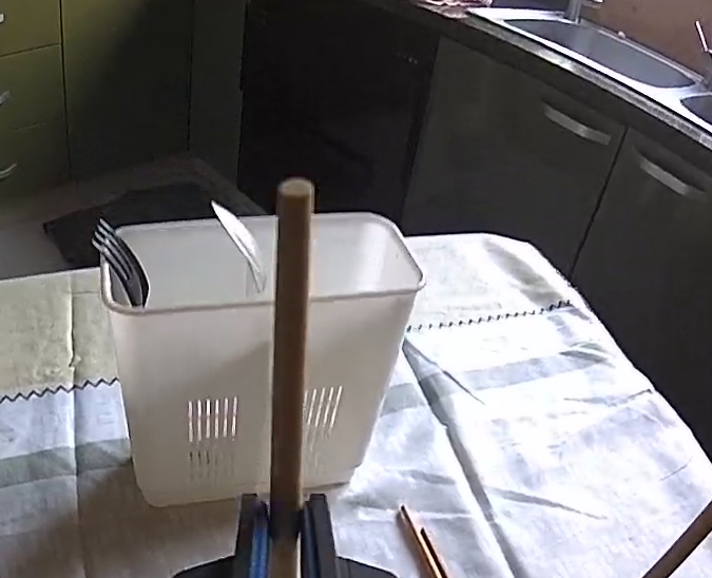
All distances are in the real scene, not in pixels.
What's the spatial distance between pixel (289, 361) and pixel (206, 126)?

approximately 189.6 centimeters

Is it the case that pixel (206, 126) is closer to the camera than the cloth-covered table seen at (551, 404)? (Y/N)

N

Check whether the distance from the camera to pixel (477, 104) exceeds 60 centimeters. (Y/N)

Y

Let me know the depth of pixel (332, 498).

approximately 37.9 centimeters

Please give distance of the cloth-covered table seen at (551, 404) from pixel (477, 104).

approximately 78.6 centimeters

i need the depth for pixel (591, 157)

approximately 99.9 centimeters

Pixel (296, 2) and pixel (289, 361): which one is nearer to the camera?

pixel (289, 361)

